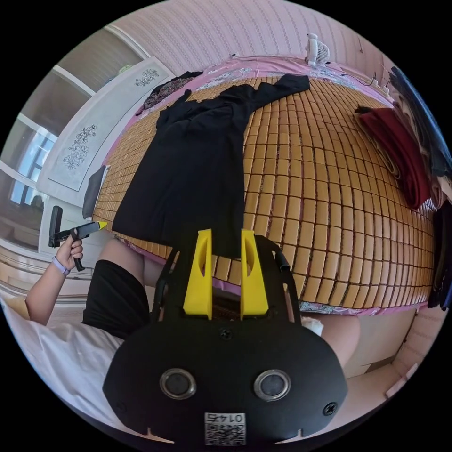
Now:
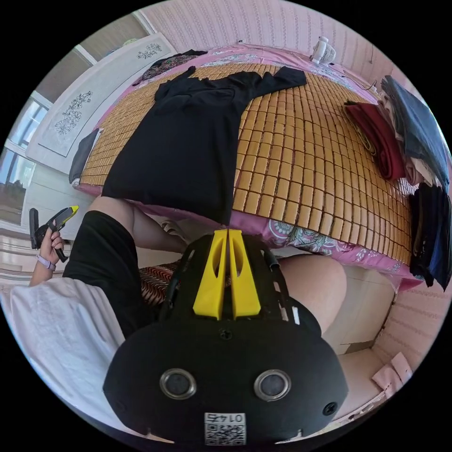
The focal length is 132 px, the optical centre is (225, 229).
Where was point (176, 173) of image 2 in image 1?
[172, 235]
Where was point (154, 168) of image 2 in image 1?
[151, 224]
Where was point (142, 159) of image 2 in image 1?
[141, 211]
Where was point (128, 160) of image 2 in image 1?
[130, 210]
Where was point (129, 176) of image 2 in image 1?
[131, 229]
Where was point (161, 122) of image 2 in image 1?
[156, 166]
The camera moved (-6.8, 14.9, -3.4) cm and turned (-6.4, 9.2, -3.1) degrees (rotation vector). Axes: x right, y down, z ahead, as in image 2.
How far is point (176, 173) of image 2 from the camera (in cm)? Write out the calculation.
Match in image 1: (172, 235)
Lens distortion: too large to triangulate
Depth by eye ≈ 39.9 cm
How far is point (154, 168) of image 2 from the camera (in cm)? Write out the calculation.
Match in image 1: (151, 224)
Lens distortion: too large to triangulate
Depth by eye ≈ 42.3 cm
